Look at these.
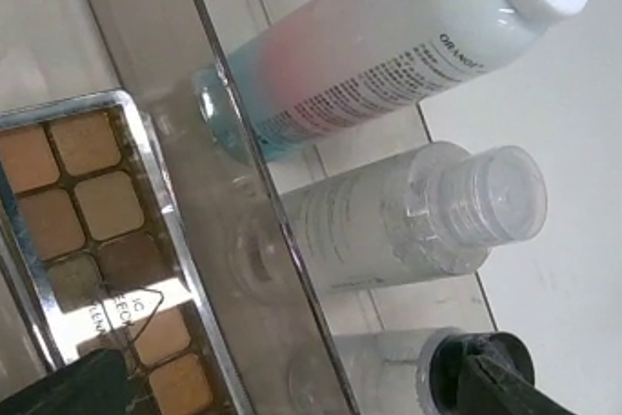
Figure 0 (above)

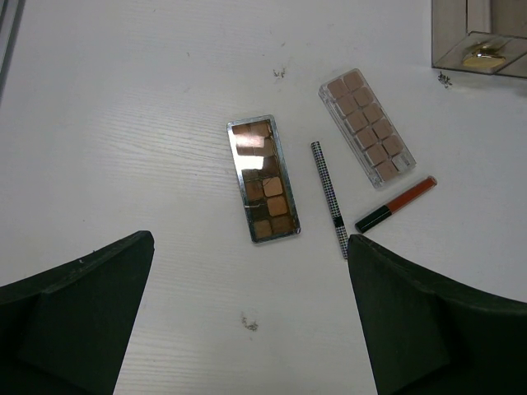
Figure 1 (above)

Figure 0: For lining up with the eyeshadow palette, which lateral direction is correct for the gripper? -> left
